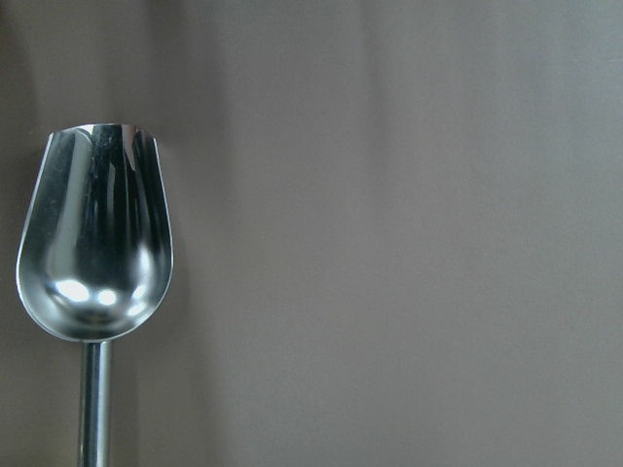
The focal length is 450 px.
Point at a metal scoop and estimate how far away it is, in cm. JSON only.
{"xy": [95, 257], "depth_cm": 29.7}
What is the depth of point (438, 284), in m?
0.347
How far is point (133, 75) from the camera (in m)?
0.318
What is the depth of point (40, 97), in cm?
31.5
